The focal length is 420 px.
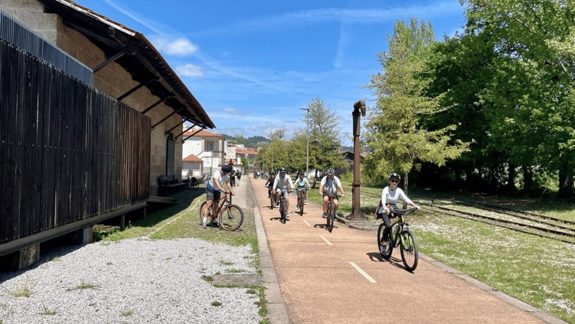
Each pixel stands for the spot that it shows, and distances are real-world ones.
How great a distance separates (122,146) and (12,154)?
192 inches

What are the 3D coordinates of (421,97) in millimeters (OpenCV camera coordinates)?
(5136, -2453, 16047)

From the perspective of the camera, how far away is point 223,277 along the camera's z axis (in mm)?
6102

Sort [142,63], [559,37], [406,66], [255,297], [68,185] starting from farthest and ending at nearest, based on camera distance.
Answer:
[559,37] > [406,66] > [142,63] > [68,185] > [255,297]

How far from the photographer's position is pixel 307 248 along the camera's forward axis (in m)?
9.04

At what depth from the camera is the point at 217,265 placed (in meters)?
6.87

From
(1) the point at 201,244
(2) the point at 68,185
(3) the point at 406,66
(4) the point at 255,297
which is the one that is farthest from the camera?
(3) the point at 406,66

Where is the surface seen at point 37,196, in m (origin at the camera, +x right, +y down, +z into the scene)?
(-3.59, 0.49, 6.03)

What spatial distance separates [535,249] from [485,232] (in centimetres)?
287

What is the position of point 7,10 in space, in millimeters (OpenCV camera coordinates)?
(-6422, -3471, 9633)

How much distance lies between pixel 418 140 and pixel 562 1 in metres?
13.0

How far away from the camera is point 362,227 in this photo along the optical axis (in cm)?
1224

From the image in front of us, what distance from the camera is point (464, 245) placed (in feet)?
33.6

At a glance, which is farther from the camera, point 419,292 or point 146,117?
point 146,117

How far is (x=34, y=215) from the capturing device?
234 inches

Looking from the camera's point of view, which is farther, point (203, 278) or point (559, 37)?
point (559, 37)

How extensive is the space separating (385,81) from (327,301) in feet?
40.1

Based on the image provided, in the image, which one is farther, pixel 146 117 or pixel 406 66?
pixel 406 66

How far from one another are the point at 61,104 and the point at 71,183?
53.9 inches

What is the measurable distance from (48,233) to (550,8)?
77.5ft

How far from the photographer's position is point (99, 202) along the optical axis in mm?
8461

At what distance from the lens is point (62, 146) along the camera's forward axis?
6.80 meters

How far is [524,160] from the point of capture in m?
22.8
